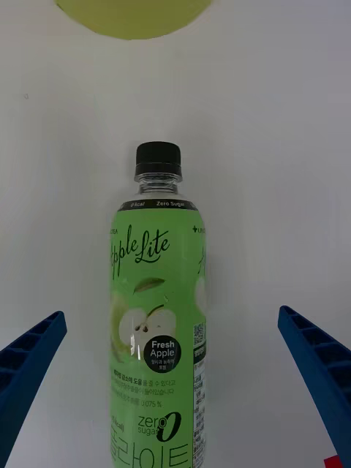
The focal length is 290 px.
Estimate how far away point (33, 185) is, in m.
0.22
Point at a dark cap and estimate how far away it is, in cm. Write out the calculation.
Pixel: (151, 156)
Edges: (136, 159), (180, 159)
Span in the image = 180 - 136 = 44 px
Physical span ≈ 2.9 cm
Depth = focal length × physical span / span in the image = 290 × 2.9 / 44 = 19.1 cm
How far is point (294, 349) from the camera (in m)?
0.12
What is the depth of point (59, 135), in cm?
22.2
